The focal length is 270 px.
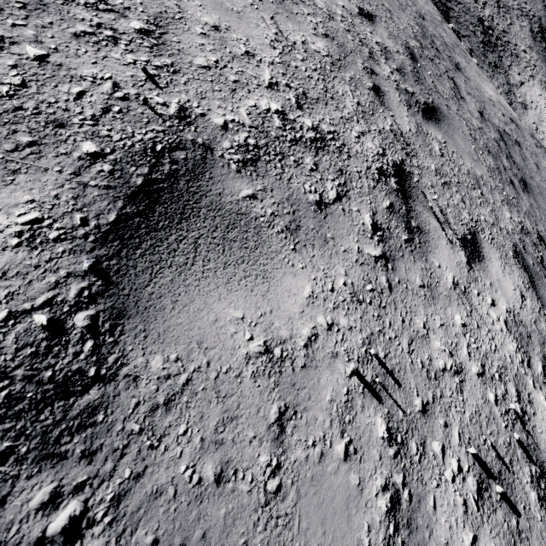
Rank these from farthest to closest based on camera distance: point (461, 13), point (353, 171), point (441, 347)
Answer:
point (461, 13), point (353, 171), point (441, 347)

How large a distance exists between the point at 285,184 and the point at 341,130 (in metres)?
1.05

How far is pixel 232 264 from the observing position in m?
1.26

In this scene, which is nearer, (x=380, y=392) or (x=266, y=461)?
(x=266, y=461)

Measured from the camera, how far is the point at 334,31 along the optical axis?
3211 millimetres

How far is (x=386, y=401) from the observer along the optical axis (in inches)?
56.2

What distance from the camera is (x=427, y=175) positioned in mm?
2928

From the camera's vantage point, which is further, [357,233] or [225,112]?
[357,233]

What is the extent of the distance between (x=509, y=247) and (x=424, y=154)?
5.04 ft

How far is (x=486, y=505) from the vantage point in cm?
147

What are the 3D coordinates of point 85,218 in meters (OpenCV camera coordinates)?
(-0.70, -0.20, 1.02)

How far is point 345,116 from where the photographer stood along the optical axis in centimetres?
245

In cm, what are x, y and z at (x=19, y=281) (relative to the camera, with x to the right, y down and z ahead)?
(-80, 3, 86)

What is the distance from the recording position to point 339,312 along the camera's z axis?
58.9 inches

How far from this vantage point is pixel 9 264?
0.86m

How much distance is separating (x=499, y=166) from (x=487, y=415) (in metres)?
5.42

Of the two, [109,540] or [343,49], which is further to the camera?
[343,49]

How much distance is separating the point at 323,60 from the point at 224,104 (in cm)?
168

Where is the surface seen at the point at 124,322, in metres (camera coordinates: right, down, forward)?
(-0.52, 0.17, 0.95)

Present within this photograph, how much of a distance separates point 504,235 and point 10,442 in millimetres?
4571

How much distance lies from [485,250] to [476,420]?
1.92m

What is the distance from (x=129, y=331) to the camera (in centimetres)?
95

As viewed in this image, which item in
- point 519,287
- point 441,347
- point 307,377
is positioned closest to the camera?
point 307,377
